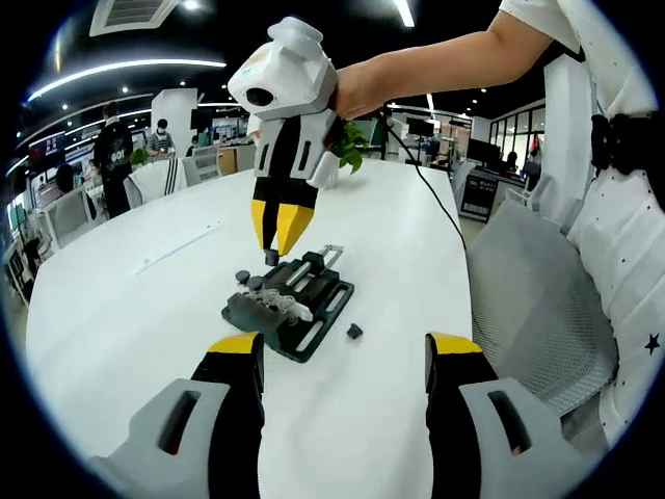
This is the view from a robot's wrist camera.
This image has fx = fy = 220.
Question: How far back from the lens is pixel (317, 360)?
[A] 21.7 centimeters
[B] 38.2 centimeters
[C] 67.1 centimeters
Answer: [A]

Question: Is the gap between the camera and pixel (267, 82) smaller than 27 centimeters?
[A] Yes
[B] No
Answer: [A]

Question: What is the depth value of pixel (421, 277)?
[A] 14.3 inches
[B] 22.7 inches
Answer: [A]

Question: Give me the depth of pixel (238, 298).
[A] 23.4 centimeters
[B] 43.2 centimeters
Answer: [A]

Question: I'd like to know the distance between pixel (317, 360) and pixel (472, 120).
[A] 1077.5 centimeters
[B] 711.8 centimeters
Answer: [B]

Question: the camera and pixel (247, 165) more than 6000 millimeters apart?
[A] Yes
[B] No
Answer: [B]

